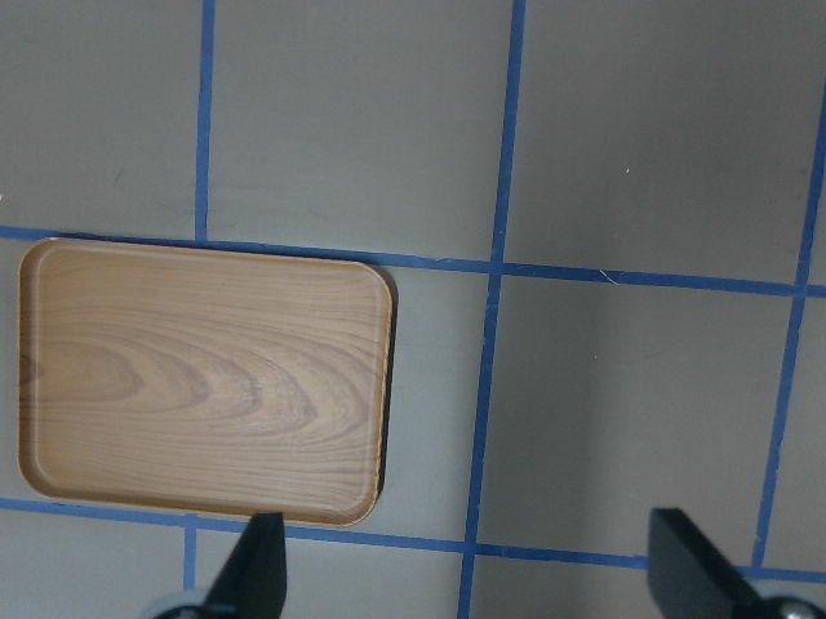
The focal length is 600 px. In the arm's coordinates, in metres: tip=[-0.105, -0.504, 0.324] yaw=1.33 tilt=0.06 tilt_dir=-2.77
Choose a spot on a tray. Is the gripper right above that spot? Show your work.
Tray: at (196, 379)
Going straight down, the gripper lands at: (448, 354)
Offset right in the image ~ -0.213 m
Offset up in the image ~ -0.018 m
Image right, in the arm's axes = (cos(yaw), sin(yaw)) = (cos(1.33), sin(1.33)) = (0.238, 0.971)
Image up, in the arm's axes = (-sin(yaw), cos(yaw)) = (-0.971, 0.238)
Move = offset right * image right + offset up * image up = -0.213 * (0.238, 0.971) + (-0.018) * (-0.971, 0.238) = (-0.033, -0.211) m
Goal = tip + move = (-0.105, -0.504) + (-0.033, -0.211) = (-0.138, -0.715) m
Distance to move = sqrt((-0.033)**2 + (-0.211)**2) = 0.214 m
Lined up (within 0.02 m)? 0.214 >= 0.02, so no
